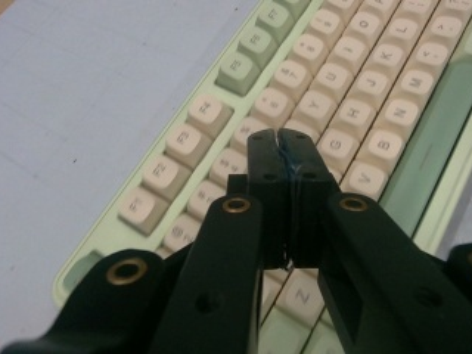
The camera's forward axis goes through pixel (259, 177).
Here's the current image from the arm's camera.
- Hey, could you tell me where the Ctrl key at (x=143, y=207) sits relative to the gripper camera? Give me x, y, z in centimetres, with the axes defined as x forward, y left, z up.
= (14.5, 5.3, -1.3)
